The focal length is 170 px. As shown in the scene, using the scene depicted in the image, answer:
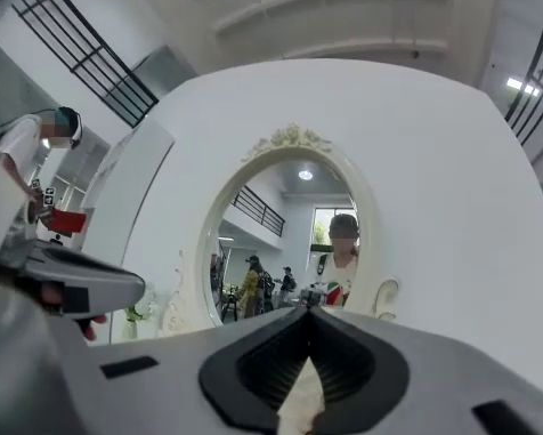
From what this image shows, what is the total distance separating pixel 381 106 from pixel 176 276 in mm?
921

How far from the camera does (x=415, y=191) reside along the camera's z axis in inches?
12.21

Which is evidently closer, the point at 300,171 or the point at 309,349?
the point at 309,349

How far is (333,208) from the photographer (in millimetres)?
416

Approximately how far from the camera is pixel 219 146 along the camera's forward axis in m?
0.727

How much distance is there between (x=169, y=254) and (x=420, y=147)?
91.4 cm

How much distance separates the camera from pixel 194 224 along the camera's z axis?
57.7 centimetres

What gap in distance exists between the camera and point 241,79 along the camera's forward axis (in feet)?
3.404

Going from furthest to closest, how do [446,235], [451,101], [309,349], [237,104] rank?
[237,104] → [451,101] → [446,235] → [309,349]

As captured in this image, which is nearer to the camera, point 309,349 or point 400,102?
point 309,349

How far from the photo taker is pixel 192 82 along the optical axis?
1666mm

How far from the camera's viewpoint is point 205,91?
1249 millimetres

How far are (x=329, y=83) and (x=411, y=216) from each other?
26.57 inches

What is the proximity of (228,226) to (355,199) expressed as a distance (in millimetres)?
407

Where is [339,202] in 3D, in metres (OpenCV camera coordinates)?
(0.171, -0.039, 0.412)

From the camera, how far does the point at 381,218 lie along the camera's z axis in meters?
0.318

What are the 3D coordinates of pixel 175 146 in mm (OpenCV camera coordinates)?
(-621, -441, 1024)

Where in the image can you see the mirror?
(285, 238)
